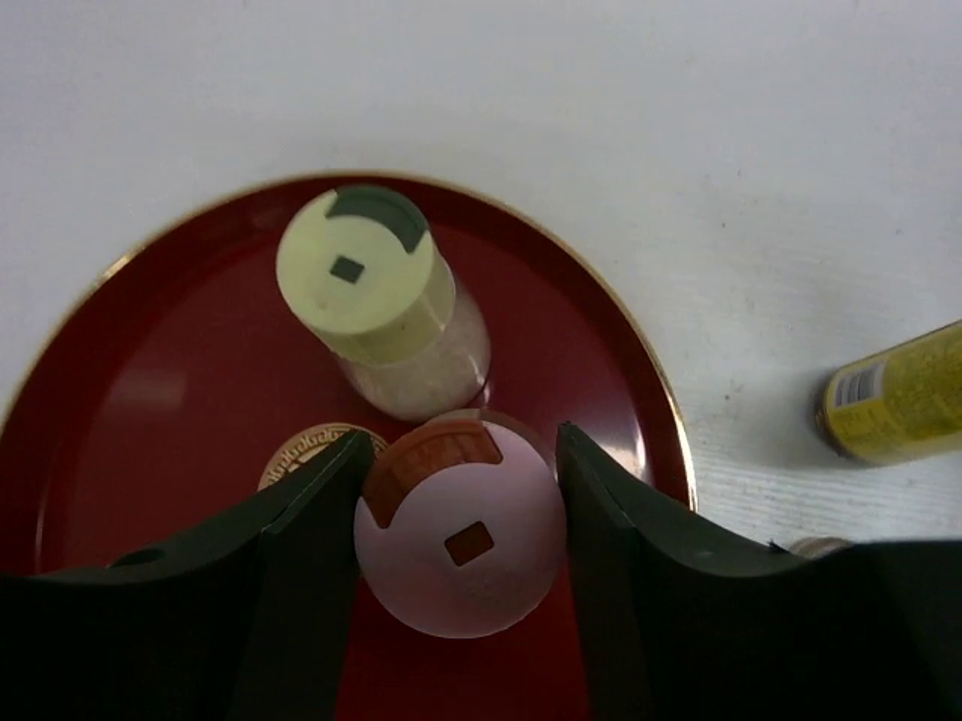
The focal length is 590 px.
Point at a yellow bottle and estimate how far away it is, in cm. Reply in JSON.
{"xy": [895, 394], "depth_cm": 19.7}
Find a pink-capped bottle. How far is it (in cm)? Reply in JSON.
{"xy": [460, 553], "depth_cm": 11.7}
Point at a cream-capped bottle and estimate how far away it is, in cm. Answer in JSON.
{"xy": [364, 274], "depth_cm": 16.9}
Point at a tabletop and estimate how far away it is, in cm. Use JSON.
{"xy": [675, 122], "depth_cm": 29.7}
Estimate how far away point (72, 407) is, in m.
0.280
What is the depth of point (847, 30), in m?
0.301
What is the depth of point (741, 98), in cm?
29.7
